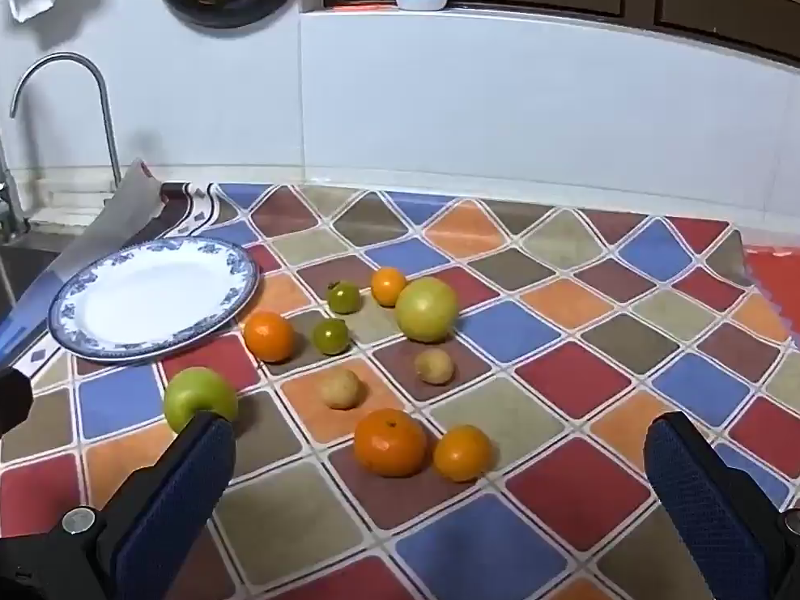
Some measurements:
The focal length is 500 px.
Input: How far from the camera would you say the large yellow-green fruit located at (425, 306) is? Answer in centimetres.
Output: 37.9
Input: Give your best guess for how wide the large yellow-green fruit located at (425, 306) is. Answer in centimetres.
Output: 4.6
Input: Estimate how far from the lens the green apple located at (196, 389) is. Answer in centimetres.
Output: 27.3
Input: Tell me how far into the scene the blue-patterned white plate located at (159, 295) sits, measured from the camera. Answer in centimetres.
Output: 42.8
